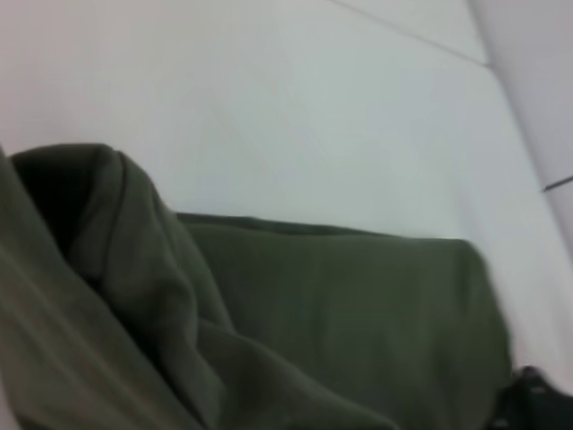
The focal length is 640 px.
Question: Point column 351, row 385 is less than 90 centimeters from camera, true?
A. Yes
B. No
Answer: A

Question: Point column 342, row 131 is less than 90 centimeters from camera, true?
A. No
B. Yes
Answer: B

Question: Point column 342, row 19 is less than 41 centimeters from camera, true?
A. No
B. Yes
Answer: A

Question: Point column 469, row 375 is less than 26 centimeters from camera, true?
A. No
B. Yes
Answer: A

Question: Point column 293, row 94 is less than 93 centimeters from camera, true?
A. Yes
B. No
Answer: A

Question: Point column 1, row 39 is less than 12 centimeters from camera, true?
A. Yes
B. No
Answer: B

